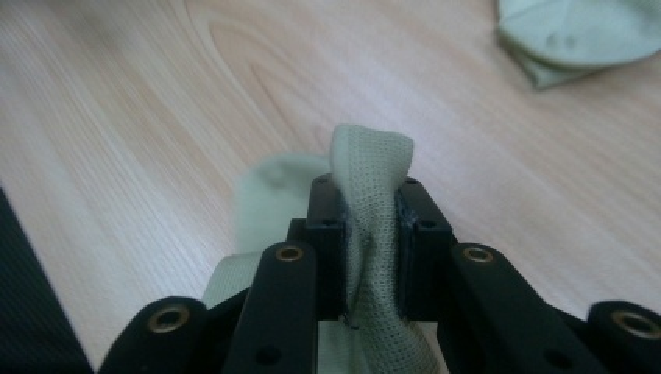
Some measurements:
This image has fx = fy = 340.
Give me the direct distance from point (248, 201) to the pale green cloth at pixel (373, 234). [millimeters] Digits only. 62
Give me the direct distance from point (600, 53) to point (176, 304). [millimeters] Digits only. 191
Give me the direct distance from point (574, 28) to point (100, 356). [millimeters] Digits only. 247
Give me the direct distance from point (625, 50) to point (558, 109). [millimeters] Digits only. 36
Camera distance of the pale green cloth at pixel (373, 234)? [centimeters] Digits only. 8.9
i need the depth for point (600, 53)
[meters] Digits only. 0.150
